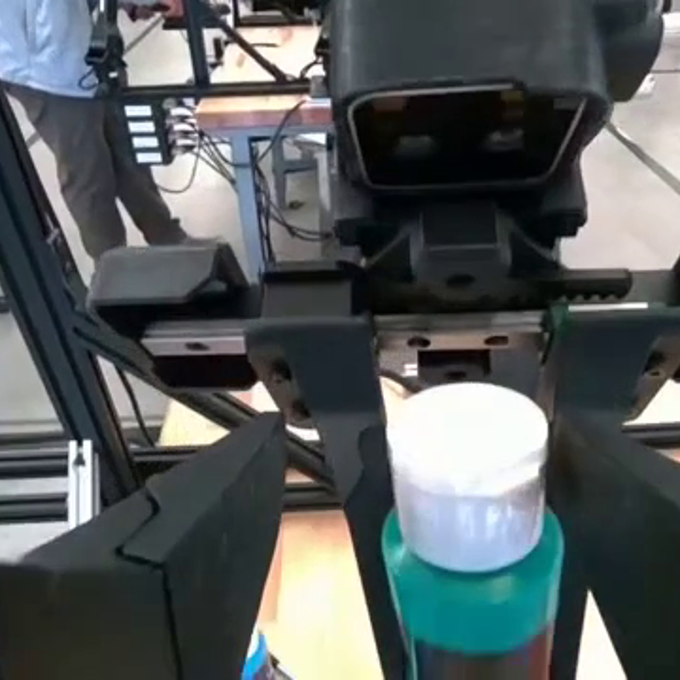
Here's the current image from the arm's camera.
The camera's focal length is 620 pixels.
Q1. Seen from my wrist camera, is the white cap near (x=467, y=427) above or below my line, and how far in centimeters?
A1. 0.5cm up.

Q2. How far across, left or right, is the white cap near (x=467, y=427) from the jaws in centimeters?
A2. Probably 0.6cm right.

